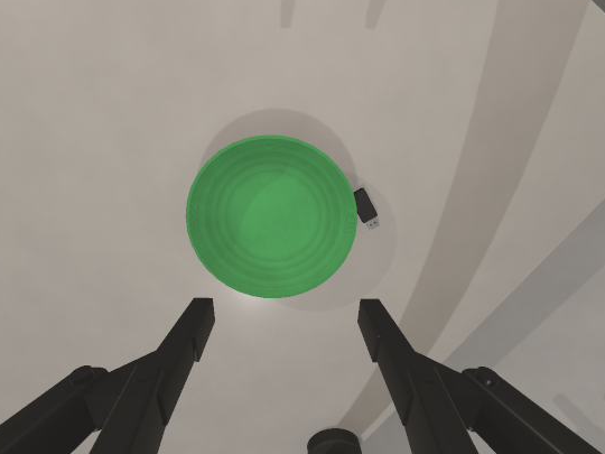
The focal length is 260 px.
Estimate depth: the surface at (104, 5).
Roughly 22.1 cm.
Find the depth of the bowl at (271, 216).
Roughly 28.8 cm.
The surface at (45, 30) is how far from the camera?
Roughly 22.3 cm.
